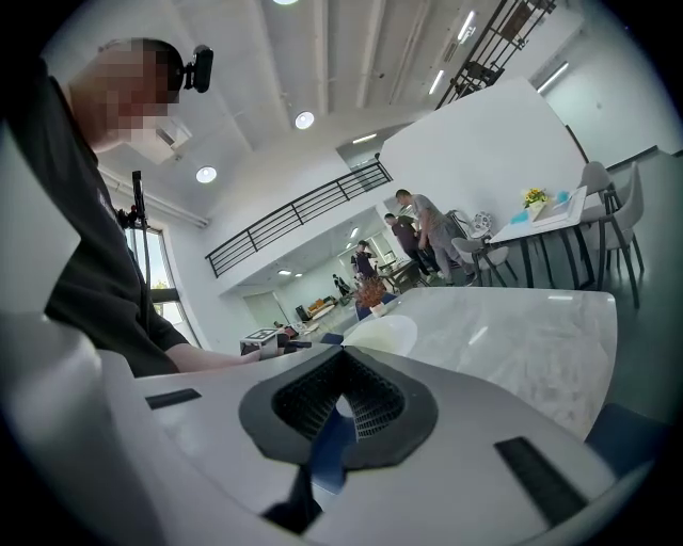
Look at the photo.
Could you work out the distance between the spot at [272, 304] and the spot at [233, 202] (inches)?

Looks like 178.9 inches.

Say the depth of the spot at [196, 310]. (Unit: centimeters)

The camera is 288.0 centimeters from the spot at [196, 310].

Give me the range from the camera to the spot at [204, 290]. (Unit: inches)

It's roughly 133.4 inches from the lens.

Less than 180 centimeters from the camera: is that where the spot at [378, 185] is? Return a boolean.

false

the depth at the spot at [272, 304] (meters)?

Estimated at 6.854 meters.

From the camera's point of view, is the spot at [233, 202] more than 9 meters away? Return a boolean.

false

